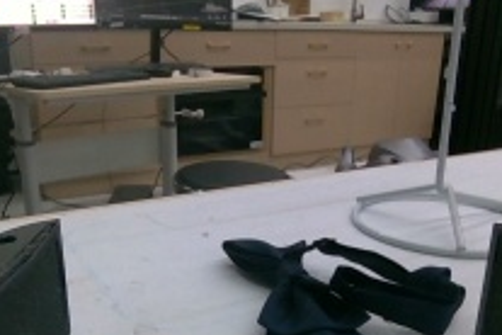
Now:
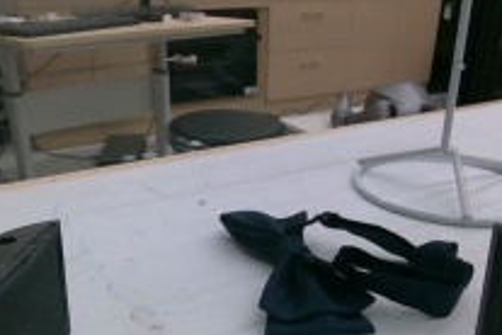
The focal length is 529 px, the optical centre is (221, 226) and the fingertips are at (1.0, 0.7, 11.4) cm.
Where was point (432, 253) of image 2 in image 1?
[426, 277]
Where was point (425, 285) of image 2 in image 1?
[419, 303]
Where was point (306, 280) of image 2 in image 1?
[304, 299]
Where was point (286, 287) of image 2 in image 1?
[285, 306]
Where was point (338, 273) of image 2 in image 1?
[333, 292]
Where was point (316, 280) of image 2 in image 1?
[314, 299]
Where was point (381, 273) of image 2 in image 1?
[377, 291]
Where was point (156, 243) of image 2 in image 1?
[160, 269]
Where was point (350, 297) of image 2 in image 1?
[346, 316]
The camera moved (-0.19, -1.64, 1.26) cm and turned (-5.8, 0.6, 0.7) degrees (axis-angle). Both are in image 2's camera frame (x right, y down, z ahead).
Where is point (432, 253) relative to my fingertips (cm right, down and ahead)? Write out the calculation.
In image 1: (426, 277)
Lens distortion: small
Corrected for the turn = (426, 277) rotated by (5.8, -0.6, -0.7) degrees = (419, 221)
Disparity in y = 221 - 253 = -32 px
Pixels from centre = 221 - 226 = -5 px
Depth = (focal length * move down - pixels from centre * move ahead) / disparity = (529 * (-1.64) - (-5) * 1.26) / (-32) = (-867.56 - (-6.3)) / (-32) = -861.26 / (-32) = 26.9 cm
Right of the camera = (x - centre x) * depth / focal length = (432 - 221) * 26.9 / 529 = 10.7 cm
Down from the camera = (y - centre y) * depth / focal length = (253 - 226) * 26.9 / 529 = 1.4 cm
From the fingertips = (right, down, depth) - fingertips = (10.7, 1.4, 26.9) - (1.0, 0.7, 11.4) = (9.7, 0.7, 15.5) cm
Would the fingertips close on that exact spot? no
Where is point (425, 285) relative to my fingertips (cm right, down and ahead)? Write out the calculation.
In image 1: (419, 303)
Lens distortion: small
Corrected for the turn = (419, 303) rotated by (5.8, -0.6, -0.7) degrees = (411, 246)
Disparity in y = 246 - 285 = -39 px
Pixels from centre = 246 - 226 = 20 px
Depth = (focal length * move down - pixels from centre * move ahead) / disparity = (529 * (-1.64) - 20 * 1.26) / (-39) = (-867.56 - 25.2) / (-39) = -892.76 / (-39) = 22.9 cm
Right of the camera = (x - centre x) * depth / focal length = (425 - 221) * 22.9 / 529 = 8.8 cm
Down from the camera = (y - centre y) * depth / focal length = (285 - 226) * 22.9 / 529 = 2.6 cm
From the fingertips = (right, down, depth) - fingertips = (8.8, 2.6, 22.9) - (1.0, 0.7, 11.4) = (7.8, 1.9, 11.5) cm
Would the fingertips close on that exact spot? no
